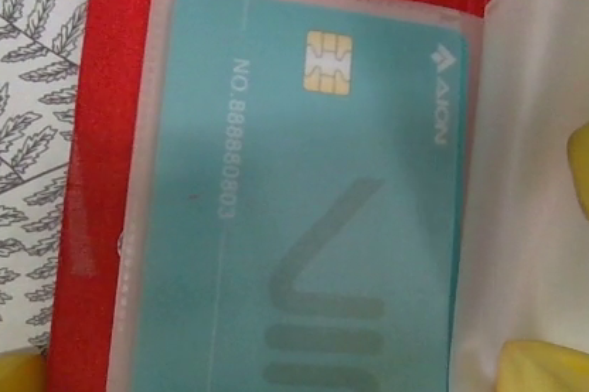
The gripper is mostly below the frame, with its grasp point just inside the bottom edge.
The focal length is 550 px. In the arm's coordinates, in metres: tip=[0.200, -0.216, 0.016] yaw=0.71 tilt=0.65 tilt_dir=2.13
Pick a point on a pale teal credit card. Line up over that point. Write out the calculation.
Pale teal credit card: at (289, 365)
Spot straight below the gripper: (271, 373)
Gap right in the image: about 0.003 m
Gap up in the image: about 0.002 m
Image right, in the arm's axes = (cos(yaw), sin(yaw)) = (cos(0.71), sin(0.71)) = (0.758, 0.652)
Image up, in the arm's axes = (-sin(yaw), cos(yaw)) = (-0.652, 0.758)
Move = gap right * image right + gap up * image up = 0.003 * (0.758, 0.652) + 0.002 * (-0.652, 0.758) = (0.001, 0.003) m
New position = tip + move = (0.200, -0.216) + (0.001, 0.003) = (0.201, -0.213) m
Distance to move = sqrt(0.001^2 + 0.003^2) = 0.003 m
Already lined up (within 0.02 m)? 0.003 < 0.02, so yes
